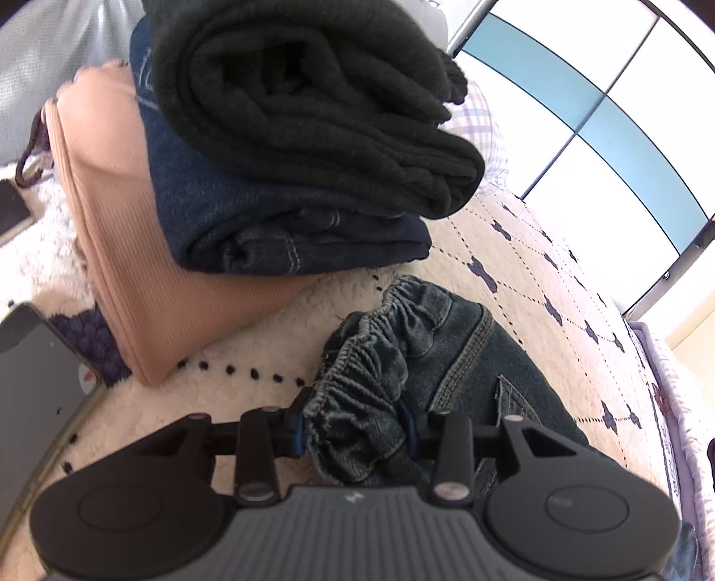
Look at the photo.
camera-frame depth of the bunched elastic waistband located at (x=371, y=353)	149 mm
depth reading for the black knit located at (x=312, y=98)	107 mm
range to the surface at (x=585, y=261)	1431 mm
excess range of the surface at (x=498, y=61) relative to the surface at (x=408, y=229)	965 mm
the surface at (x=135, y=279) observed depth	120 mm
